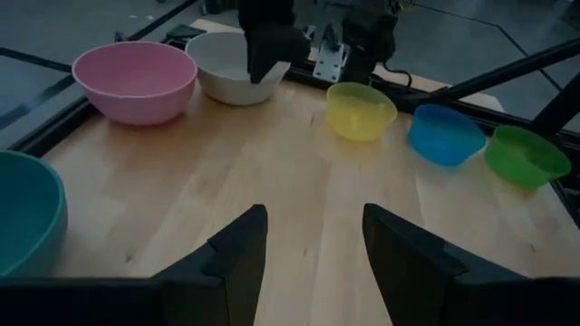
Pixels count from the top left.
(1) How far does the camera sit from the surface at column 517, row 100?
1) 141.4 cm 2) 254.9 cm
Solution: 2) 254.9 cm
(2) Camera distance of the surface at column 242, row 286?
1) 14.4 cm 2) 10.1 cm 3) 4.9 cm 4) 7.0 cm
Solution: 4) 7.0 cm
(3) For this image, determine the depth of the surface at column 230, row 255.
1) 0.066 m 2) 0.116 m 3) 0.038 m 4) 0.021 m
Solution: 1) 0.066 m
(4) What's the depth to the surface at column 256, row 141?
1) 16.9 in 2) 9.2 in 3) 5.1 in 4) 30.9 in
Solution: 1) 16.9 in
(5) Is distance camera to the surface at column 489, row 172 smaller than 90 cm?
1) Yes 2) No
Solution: 1) Yes
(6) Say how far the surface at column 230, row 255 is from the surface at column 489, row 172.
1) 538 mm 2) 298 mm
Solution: 1) 538 mm
